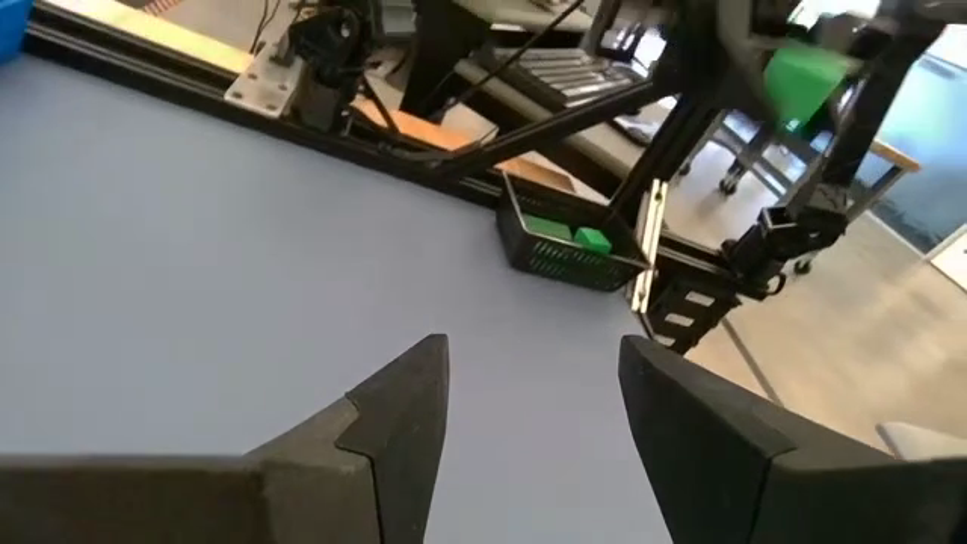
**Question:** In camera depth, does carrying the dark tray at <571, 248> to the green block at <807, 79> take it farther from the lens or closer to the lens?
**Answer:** closer

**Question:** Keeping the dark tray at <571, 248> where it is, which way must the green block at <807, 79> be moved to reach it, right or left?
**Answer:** left

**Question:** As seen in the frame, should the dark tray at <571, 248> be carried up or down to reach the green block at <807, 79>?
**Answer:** up

